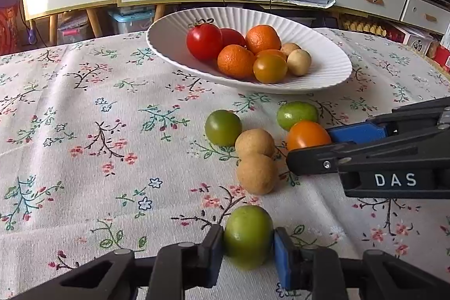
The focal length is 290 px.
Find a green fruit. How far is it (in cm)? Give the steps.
Position in the image: (249, 241)
Opposite edges: (248, 205), (248, 270)
Apparent size = 270 - 205 = 65 px
True size ≈ 3.3 cm
Depth = focal length * true size / apparent size = 290 * 3.3 / 65 = 14.7 cm
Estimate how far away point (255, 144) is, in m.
0.199
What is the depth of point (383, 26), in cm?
140.0
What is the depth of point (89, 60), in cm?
28.6
